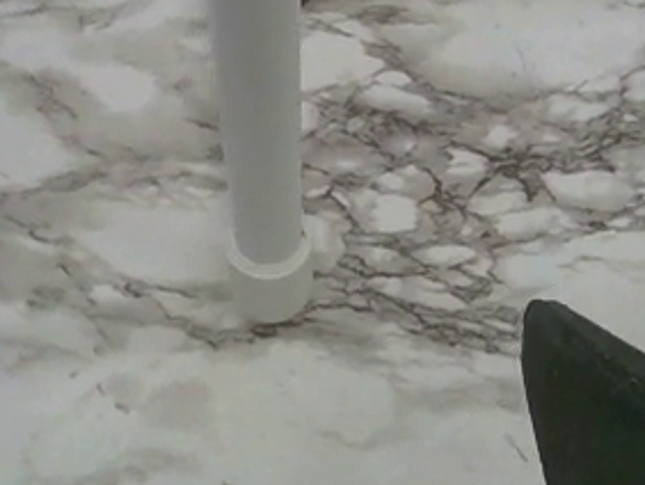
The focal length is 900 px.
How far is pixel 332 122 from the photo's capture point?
1.425ft

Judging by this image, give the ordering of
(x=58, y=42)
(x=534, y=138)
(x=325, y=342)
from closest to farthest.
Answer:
(x=325, y=342)
(x=534, y=138)
(x=58, y=42)

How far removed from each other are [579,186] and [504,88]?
2.59 inches

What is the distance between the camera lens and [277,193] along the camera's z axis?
0.301 metres

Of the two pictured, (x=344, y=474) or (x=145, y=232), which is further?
(x=145, y=232)

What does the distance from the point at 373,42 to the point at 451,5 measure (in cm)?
5.0

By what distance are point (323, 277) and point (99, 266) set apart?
9.8 cm

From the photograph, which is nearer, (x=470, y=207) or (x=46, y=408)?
(x=46, y=408)

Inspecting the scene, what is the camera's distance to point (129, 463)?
34.4cm

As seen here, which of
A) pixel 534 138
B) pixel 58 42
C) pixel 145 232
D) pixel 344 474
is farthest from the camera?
pixel 58 42

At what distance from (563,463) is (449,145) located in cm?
30.8

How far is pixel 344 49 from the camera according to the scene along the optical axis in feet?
1.509

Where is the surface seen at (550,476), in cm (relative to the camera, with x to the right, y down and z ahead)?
(3.4, 3.5, 13.5)

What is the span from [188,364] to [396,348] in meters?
0.085

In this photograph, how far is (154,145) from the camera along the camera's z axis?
42.8cm

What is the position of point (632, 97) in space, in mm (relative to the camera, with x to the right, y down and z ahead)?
(151, -71, 440)

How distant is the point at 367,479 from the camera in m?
0.341

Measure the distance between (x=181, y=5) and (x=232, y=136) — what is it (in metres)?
0.230

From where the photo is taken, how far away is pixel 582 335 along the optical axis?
0.124 metres

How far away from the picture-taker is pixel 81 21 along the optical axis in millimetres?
473

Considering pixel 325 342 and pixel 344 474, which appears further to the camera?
pixel 325 342

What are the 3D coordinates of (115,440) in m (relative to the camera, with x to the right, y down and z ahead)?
(-0.081, 0.077, 0.350)

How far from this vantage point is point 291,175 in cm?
29.7
